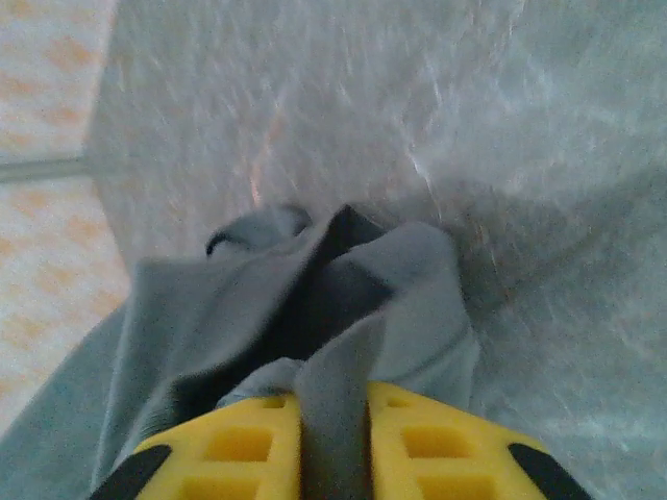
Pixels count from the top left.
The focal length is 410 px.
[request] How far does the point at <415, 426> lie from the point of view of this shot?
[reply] Approx. 0.070 m.
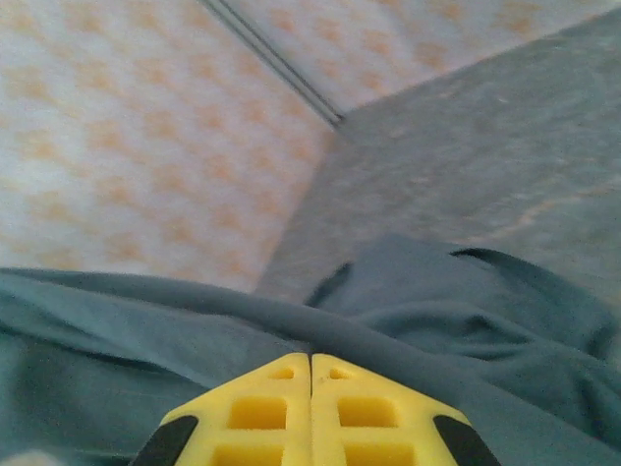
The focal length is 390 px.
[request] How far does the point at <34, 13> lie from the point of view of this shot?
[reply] Approx. 0.575 m.
